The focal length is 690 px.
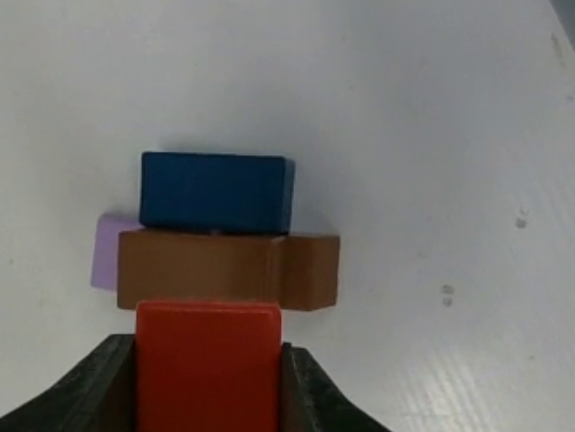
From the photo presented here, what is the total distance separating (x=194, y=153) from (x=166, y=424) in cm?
18.2

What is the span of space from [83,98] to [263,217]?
0.351ft

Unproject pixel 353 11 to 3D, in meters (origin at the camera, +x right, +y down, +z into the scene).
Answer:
(0.027, -0.083, 0.292)

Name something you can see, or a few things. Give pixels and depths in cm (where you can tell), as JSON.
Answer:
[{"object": "red block", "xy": [207, 373], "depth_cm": 13.7}, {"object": "brown block", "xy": [210, 270], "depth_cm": 24.7}, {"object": "pale purple block", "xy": [112, 250]}, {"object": "blue block", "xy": [215, 189], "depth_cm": 27.3}]

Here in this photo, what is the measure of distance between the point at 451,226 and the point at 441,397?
72 mm

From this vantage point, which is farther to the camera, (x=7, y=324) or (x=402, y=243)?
(x=7, y=324)

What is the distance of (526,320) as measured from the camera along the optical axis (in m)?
0.283

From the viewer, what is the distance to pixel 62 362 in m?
0.315

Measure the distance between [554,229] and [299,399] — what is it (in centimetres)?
20.3

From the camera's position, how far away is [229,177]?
0.272 meters

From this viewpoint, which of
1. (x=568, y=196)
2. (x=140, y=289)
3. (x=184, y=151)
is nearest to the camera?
(x=140, y=289)

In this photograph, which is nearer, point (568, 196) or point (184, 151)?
point (568, 196)

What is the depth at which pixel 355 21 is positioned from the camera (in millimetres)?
292

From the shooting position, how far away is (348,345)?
294mm

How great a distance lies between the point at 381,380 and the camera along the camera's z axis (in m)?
0.292

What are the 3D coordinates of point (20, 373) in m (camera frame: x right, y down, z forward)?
(-0.130, 0.076, 0.319)

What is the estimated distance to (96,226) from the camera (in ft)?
0.988

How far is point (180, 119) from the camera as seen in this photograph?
304mm
